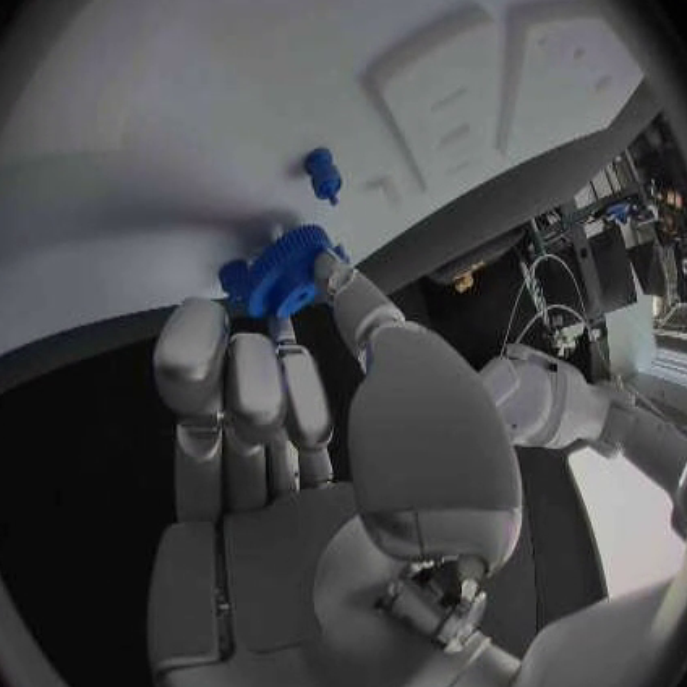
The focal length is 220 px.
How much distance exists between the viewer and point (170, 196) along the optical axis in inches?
2.54

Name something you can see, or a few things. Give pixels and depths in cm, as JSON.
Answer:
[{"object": "small blue peg", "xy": [320, 169], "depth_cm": 8.6}, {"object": "toothed blue gear", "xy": [284, 281], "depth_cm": 11.8}]

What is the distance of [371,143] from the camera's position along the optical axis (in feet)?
0.306

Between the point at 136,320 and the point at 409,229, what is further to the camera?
the point at 409,229

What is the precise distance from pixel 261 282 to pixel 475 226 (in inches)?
14.32

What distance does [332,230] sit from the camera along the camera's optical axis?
16.1cm

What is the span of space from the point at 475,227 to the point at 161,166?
1.373ft

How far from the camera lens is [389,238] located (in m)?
0.231

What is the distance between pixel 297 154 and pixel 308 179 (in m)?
0.018

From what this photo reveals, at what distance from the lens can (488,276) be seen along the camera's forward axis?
2.183 metres

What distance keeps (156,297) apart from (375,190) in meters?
0.155

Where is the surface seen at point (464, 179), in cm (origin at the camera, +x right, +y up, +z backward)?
(10.2, 11.2, -15.2)

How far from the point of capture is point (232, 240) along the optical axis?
0.371ft

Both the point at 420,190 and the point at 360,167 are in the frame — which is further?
the point at 420,190

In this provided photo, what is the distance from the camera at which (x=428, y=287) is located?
2.567 m

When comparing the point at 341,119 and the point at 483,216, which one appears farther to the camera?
the point at 483,216

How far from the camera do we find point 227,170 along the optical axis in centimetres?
7.2

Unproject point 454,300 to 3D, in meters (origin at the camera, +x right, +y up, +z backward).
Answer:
(1.322, 0.420, -2.428)
